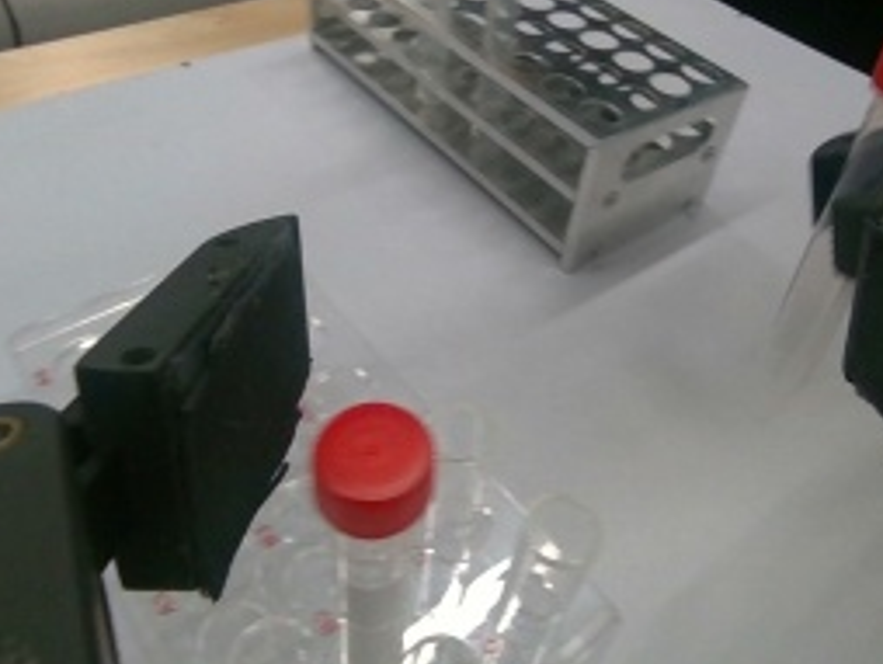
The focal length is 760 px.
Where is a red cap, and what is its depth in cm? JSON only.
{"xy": [373, 446], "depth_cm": 12.6}
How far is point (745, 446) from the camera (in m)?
0.288
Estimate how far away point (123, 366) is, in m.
0.067
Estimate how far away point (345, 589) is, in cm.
15.2
